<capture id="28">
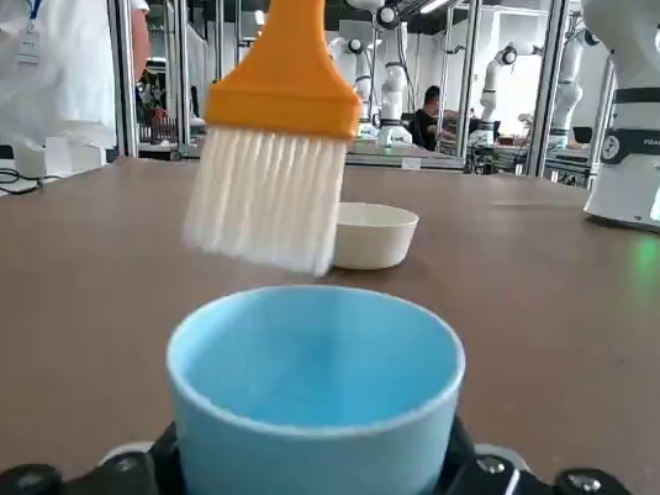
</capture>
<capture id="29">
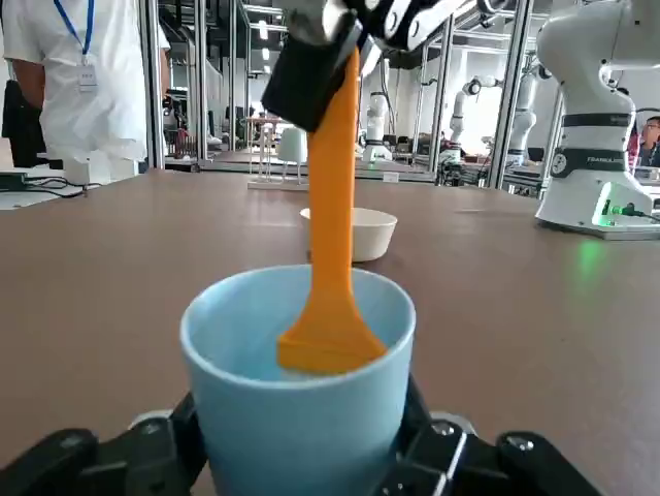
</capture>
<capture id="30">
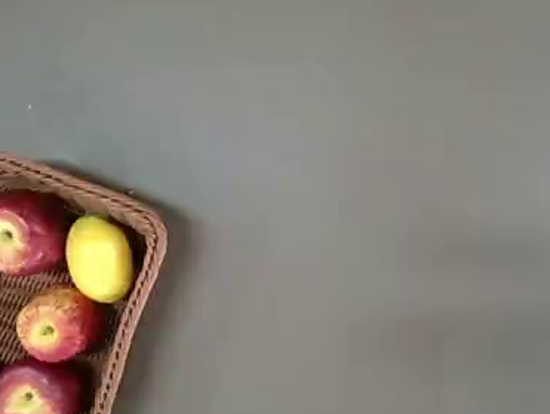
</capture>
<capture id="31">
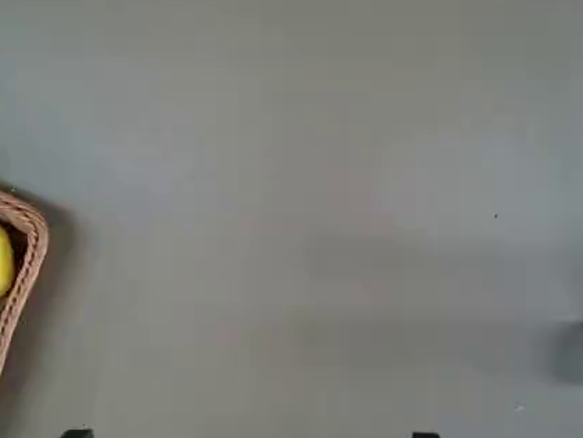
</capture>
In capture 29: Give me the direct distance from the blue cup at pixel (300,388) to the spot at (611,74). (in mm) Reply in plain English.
It comes to 857 millimeters.

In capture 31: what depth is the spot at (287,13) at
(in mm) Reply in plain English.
Somewhere near 576 millimeters.

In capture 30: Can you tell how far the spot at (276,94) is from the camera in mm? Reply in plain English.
About 595 millimeters.

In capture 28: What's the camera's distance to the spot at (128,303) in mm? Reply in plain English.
Approximately 358 millimeters.

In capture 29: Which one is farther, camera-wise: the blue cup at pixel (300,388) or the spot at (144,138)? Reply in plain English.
The spot at (144,138) is the more distant one.

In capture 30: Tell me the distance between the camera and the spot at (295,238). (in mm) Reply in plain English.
I'd say 593 millimeters.

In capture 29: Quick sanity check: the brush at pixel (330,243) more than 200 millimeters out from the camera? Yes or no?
no

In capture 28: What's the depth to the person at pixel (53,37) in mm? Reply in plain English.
The person at pixel (53,37) sits about 1160 millimeters away.

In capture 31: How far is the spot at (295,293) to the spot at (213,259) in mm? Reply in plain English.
Straight line: 95 millimeters.

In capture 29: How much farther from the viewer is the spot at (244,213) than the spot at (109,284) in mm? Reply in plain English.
Something like 355 millimeters.

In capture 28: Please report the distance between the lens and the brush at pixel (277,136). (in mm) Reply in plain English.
It's roughly 156 millimeters from the lens.

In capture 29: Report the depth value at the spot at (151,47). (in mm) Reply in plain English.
1228 millimeters, roughly.

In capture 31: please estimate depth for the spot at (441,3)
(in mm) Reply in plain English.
The spot at (441,3) sits about 591 millimeters away.

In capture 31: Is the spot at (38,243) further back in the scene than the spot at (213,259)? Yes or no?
no

